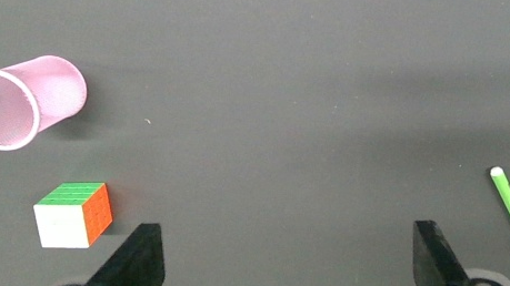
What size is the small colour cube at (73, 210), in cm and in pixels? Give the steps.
Physical size ≈ 8.1 cm
Endpoints: (73, 183), (73, 247)
Size in pixels = 247 − 183 = 64 px
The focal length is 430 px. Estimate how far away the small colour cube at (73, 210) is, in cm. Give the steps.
Depth = focal length × physical size ÷ size in pixels = 430 × 8.1 ÷ 64 = 54.4 cm
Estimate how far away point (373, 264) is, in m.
0.585
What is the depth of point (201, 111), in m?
0.538
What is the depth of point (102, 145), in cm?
55.8
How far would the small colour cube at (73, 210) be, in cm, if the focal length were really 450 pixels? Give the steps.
Depth = focal length × physical size ÷ size in pixels = 450 × 8.1 ÷ 64 = 57.0 cm
